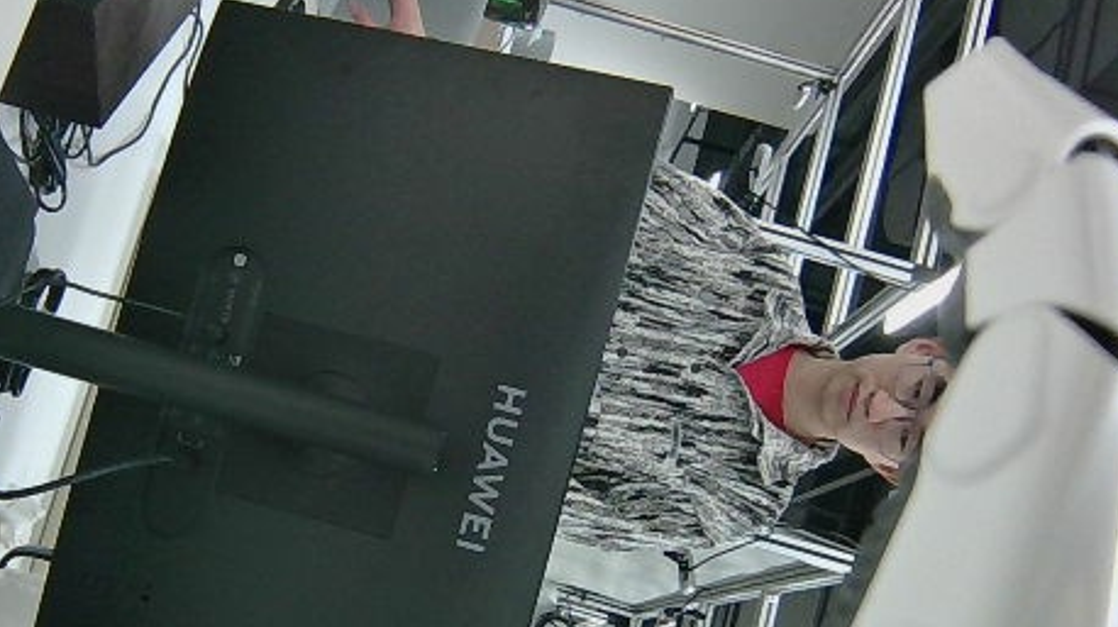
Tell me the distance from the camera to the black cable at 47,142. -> That's 778 mm.
